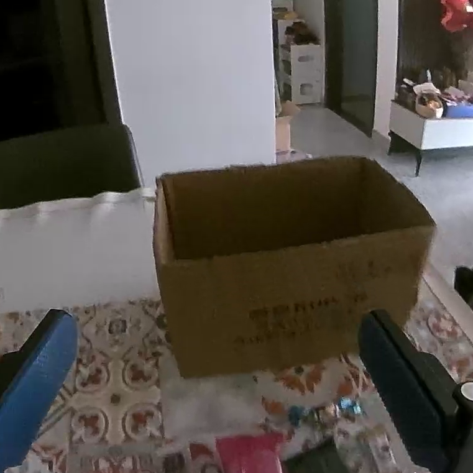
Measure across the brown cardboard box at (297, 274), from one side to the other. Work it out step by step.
Physical span ≈ 20.6 cm
Edge pixels: (286, 163), (306, 363)
Span in pixels = sqrt((306 - 286)^2 + (363 - 163)^2) = 201 px
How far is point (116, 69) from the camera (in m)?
1.29
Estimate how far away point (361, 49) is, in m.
2.78
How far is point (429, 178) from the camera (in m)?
2.20
